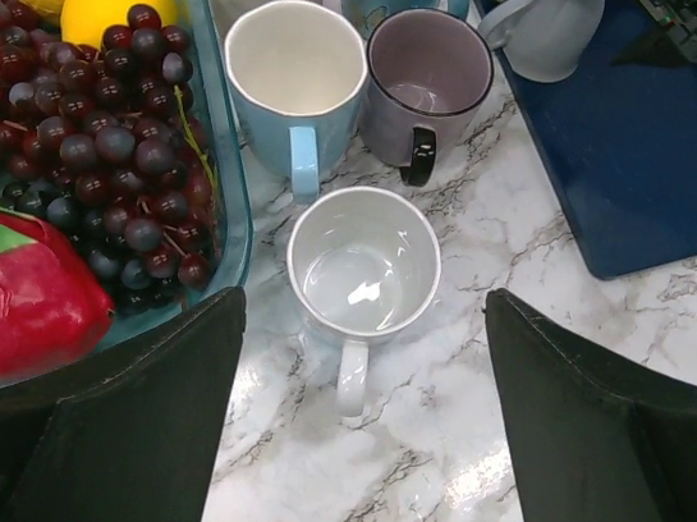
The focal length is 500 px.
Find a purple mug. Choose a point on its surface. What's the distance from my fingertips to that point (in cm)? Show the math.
Where the fingertips would meet: at (364, 301), depth ≈ 14.9 cm
Purple mug: at (429, 59), depth ≈ 38.5 cm
Ahead = object depth − fingertip depth = 38.5 − 14.9 = 23.6 cm
Right of the fingertips ≈ 4.0 cm
Down from the fingertips ≈ -15.6 cm
Distance = √(ahead² + right² + down²) = √(23.6² + 4.0² + (-15.6)²) = 28.6 cm
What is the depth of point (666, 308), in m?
0.401
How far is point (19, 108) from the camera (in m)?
0.312
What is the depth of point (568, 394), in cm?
8.3
